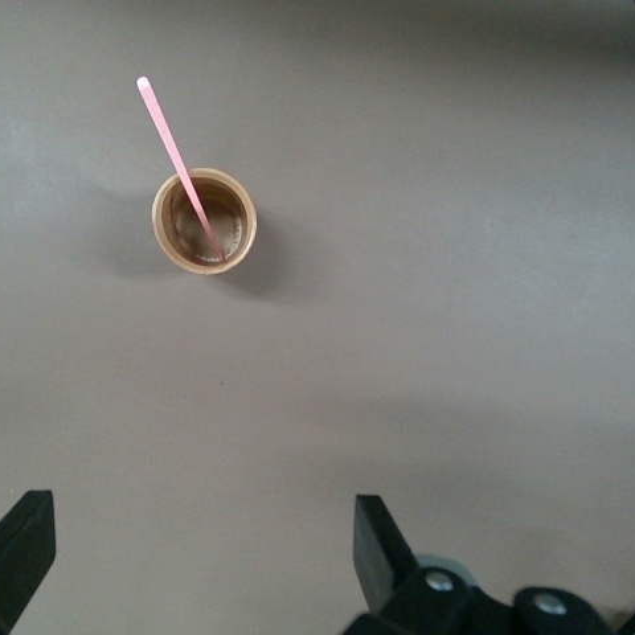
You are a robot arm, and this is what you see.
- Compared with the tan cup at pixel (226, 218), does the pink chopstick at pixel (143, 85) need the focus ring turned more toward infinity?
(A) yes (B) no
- B
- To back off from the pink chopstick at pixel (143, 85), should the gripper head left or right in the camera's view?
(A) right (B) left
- A
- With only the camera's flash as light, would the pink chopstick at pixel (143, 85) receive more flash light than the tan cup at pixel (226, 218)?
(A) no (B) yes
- B
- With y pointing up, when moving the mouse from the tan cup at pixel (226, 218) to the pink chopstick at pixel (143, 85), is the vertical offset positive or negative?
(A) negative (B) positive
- B
